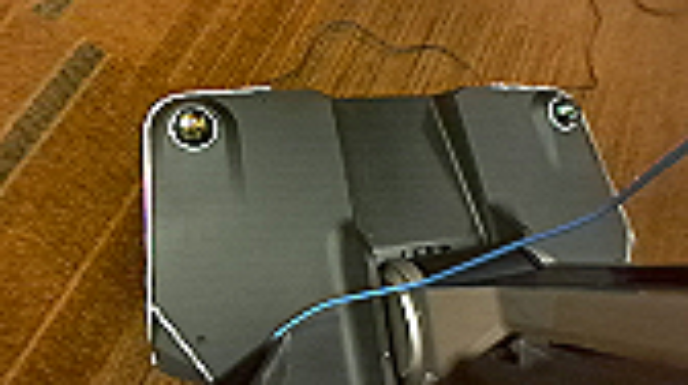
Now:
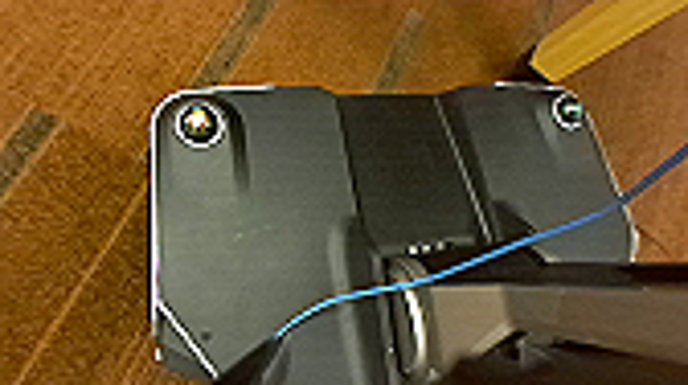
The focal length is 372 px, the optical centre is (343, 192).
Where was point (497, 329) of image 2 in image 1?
[491, 333]
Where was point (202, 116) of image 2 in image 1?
[196, 120]
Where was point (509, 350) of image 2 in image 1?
[505, 353]
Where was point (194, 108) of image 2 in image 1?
[187, 112]
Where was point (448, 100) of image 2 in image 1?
[444, 102]
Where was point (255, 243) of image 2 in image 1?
[251, 247]
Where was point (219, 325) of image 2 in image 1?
[215, 330]
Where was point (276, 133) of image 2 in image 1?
[271, 136]
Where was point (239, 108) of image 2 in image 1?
[235, 112]
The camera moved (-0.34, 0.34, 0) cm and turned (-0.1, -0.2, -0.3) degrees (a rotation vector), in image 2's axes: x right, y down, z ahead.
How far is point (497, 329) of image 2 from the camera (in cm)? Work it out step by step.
In image 1: (491, 333)
Lens distortion: small
With the camera's turn undone = (491, 333) rotated by (0.1, 0.2, 0.3) degrees = (492, 333)
Shift in x = 492 - 497 = -5 px, too small to triangulate
Depth by eye ≈ 28.3 cm
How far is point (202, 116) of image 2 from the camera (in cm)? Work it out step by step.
In image 1: (196, 120)
Lens distortion: small
With the camera's turn undone = (196, 120) rotated by (0.1, 0.2, 0.3) degrees = (198, 119)
Shift in x = 198 - 202 = -4 px, too small to triangulate
Depth by eye ≈ 42.8 cm
